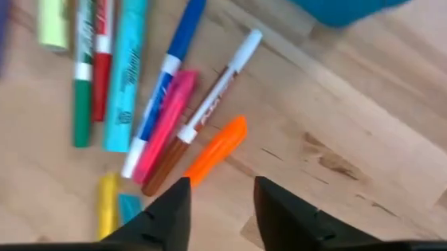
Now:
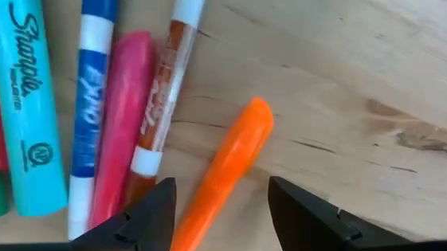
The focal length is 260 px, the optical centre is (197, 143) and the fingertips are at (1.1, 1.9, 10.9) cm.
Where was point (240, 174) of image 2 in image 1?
[221, 159]
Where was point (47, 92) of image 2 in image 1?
[137, 87]
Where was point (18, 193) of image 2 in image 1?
[107, 136]
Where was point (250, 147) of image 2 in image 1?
[230, 143]
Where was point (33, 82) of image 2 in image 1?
[133, 79]
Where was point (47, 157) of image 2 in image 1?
[127, 120]
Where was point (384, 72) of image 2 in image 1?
[316, 119]
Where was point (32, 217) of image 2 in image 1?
[110, 151]
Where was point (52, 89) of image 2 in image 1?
[139, 87]
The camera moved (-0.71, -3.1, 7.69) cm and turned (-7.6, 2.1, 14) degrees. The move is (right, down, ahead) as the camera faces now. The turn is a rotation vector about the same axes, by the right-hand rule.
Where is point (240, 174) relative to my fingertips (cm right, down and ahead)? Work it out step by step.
Same point in image 1: (221, 159)
Lens distortion: small
Corrected for the turn = (221, 159) rotated by (7.6, -2.1, -14) degrees = (210, 120)
Shift in y = 120 - 174 = -54 px
Pixels from centre = 120 - 143 = -23 px
Depth = (focal length * move down - pixels from centre * move ahead) / shift = (260 * (-3.1) - (-23) * 7.69) / (-54) = (-806 - (-176.87)) / (-54) = -629.13 / (-54) = 11.7 cm
Right of the camera = (x - centre x) * depth / focal length = (240 - 197) * 11.7 / 260 = 1.9 cm
Down from the camera = (y - centre y) * depth / focal length = (174 - 143) * 11.7 / 260 = 1.4 cm
Offset = (right, down, depth) - fingertips = (1.9, 1.4, 11.7) - (1.1, 1.9, 10.9) = (0.8, -0.5, 0.8) cm
Between the fingers? maybe
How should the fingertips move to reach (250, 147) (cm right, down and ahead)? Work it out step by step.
Same point in image 1: (230, 143)
Lens distortion: small
Corrected for the turn = (230, 143) rotated by (7.6, -2.1, -14) degrees = (216, 102)
Shift in y = 102 - 147 = -45 px
Pixels from centre = 102 - 143 = -41 px
Depth = (focal length * move down - pixels from centre * move ahead) / shift = (260 * (-3.1) - (-41) * 7.69) / (-45) = (-806 - (-315.29)) / (-45) = -490.71 / (-45) = 10.9 cm
Right of the camera = (x - centre x) * depth / focal length = (250 - 197) * 10.9 / 260 = 2.2 cm
Down from the camera = (y - centre y) * depth / focal length = (147 - 143) * 10.9 / 260 = 0.2 cm
Offset = (right, down, depth) - fingertips = (2.2, 0.2, 10.9) - (1.1, 1.9, 10.9) = (1.1, -1.7, 0.0) cm
Between the fingers? maybe
